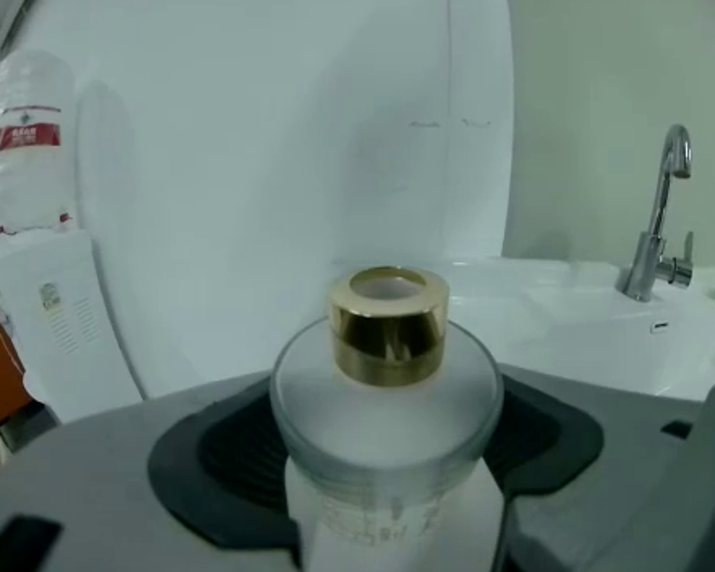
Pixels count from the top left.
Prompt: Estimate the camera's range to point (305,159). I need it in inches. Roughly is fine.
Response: That's 14 in.

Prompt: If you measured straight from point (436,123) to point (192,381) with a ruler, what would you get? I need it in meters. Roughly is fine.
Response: approx 0.84 m

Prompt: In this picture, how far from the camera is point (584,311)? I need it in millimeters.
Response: 270 mm or so.

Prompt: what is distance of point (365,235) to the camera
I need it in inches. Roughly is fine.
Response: Point (365,235) sits about 15 in away.

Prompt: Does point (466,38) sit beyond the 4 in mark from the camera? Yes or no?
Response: Yes

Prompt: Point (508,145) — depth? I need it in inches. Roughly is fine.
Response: Looks like 11 in.

